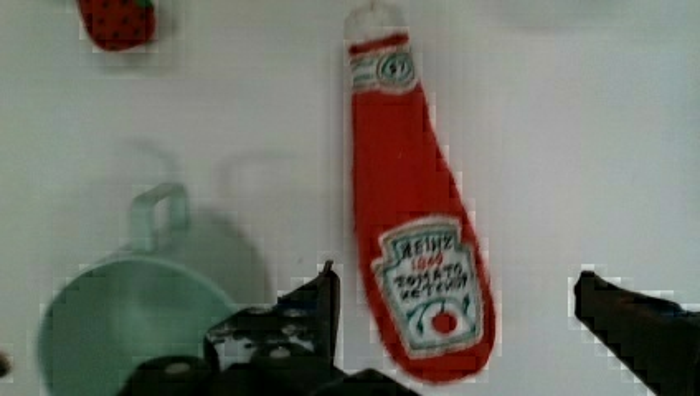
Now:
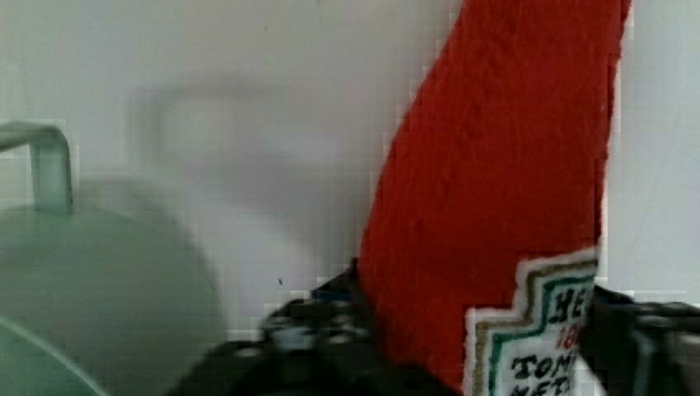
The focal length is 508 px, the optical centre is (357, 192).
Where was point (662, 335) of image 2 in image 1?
on the gripper
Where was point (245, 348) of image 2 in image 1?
on the gripper
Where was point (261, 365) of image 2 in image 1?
on the gripper
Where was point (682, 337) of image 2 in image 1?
on the gripper
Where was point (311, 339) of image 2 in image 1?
on the gripper
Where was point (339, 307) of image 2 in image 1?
on the gripper
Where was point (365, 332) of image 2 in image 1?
on the gripper
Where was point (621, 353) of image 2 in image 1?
on the gripper
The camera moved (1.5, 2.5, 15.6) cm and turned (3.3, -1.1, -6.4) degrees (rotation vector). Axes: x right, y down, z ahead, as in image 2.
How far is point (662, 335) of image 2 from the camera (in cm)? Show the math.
Match in image 1: it moves with the camera, so can't triangulate
Depth ≈ 11.5 cm
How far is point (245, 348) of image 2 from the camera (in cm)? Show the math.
Match in image 1: it moves with the camera, so can't triangulate
Depth ≈ 10.3 cm
